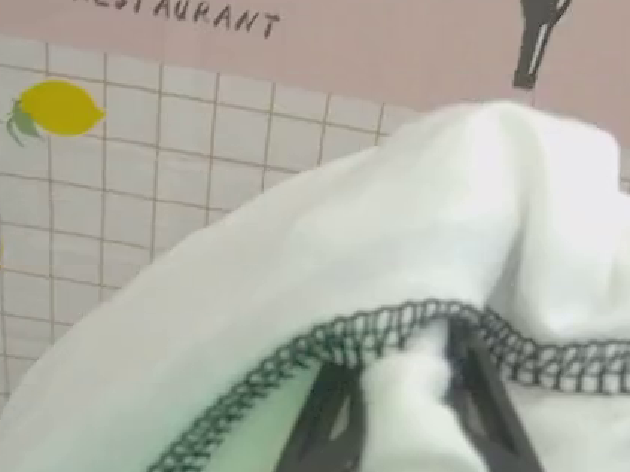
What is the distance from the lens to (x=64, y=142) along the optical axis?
0.709 metres

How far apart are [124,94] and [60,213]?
5.42 inches

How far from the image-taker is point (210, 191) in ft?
2.352

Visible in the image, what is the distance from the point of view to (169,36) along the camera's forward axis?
66.8 centimetres

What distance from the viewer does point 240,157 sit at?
70.4 centimetres

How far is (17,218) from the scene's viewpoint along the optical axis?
0.740 meters

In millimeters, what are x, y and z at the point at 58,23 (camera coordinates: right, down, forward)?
(-220, -184, 669)

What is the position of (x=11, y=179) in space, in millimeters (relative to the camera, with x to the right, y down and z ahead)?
(-287, -53, 726)

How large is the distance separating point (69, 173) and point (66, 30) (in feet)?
0.426

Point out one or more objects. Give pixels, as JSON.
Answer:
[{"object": "bunched garment", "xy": [504, 221]}]

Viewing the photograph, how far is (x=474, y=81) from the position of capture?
664 mm

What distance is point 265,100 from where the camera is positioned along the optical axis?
683mm

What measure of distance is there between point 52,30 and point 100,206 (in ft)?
0.532

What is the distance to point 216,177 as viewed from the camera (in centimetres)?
71.1
